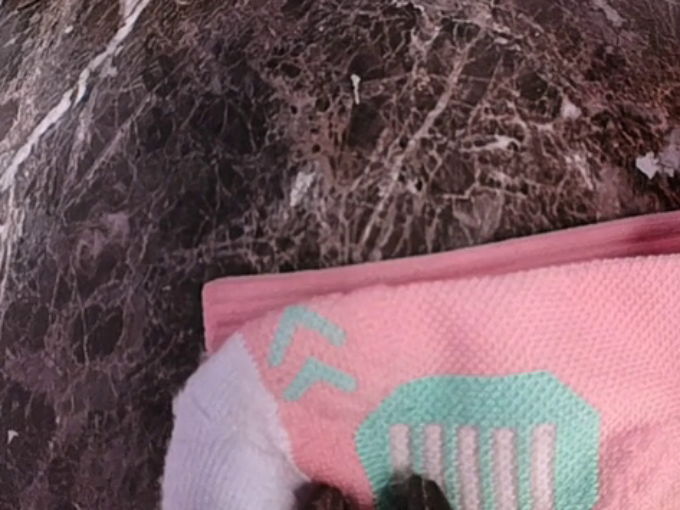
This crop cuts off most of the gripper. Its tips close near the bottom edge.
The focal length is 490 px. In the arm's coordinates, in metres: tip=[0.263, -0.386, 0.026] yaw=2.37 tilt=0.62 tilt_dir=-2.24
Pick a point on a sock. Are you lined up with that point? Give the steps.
Sock: pixel (611, 391)
Going straight down, the gripper lands at: (375, 498)
Gap right in the image ≈ 0.045 m
Gap up in the image ≈ 0.021 m
Image right, in the arm's axes = (cos(yaw), sin(yaw)) = (cos(2.37), sin(2.37)) = (-0.717, 0.697)
Image up, in the arm's axes = (-sin(yaw), cos(yaw)) = (-0.697, -0.717)
Move = gap right × image right + gap up × image up = 0.045 × (-0.717, 0.697) + 0.021 × (-0.697, -0.717) = (-0.047, 0.016) m
Goal = tip + move = (0.263, -0.386) + (-0.047, 0.016) = (0.216, -0.370) m
Length of the move = √((-0.047)² + 0.016²) = 0.050 m
Lined up (within 0.02 m)? 0.050 ≥ 0.02, so no
